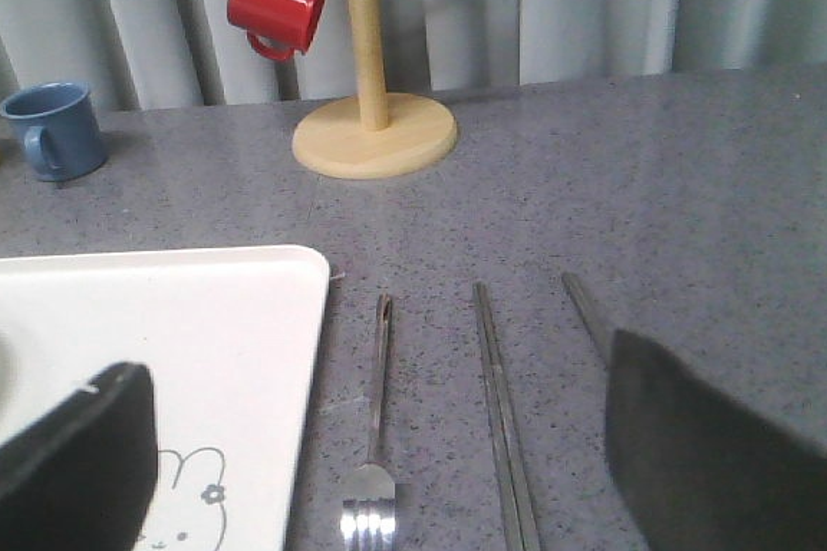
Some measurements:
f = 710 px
Which half of a non-mirrored copy of this photo contains the part of the tray located at (221,320), left or right? Left
With 12 o'clock as straight ahead, which is closer to the direction of the tray located at (221,320) for a viewer in front of the camera looking back at it: 3 o'clock or 9 o'clock? 3 o'clock
